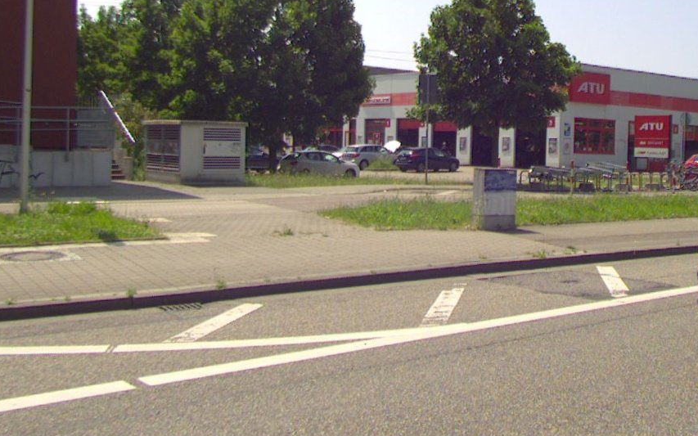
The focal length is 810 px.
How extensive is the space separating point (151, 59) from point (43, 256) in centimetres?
3097

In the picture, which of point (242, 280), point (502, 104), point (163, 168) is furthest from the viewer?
point (502, 104)

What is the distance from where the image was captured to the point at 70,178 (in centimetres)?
2157

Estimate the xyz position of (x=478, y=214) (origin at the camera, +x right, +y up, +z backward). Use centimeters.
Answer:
(237, 5, -1466)

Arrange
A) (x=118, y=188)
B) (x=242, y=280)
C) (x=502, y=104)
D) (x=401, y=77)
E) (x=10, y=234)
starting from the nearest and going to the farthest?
(x=242, y=280) → (x=10, y=234) → (x=118, y=188) → (x=502, y=104) → (x=401, y=77)

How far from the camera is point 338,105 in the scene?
31.5 metres

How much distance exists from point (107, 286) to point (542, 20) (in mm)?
23471

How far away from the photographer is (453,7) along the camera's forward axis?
28.4 m

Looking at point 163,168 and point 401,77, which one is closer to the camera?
point 163,168

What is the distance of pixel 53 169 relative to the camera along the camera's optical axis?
2130cm

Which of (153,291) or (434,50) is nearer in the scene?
(153,291)

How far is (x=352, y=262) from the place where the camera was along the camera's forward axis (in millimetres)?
10740

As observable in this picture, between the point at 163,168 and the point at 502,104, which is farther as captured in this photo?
the point at 502,104

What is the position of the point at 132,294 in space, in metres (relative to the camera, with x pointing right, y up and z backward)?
(-2.19, -0.75, -8.66)

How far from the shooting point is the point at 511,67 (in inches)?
1222

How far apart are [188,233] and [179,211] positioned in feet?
12.0

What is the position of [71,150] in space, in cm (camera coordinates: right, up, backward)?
(-706, 170, -2147)

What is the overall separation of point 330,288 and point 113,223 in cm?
426

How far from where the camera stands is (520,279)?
10304 millimetres

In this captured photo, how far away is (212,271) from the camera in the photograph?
32.4 ft

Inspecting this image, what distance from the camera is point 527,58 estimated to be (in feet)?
89.9

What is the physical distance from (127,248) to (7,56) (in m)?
14.8

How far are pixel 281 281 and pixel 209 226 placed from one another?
468cm
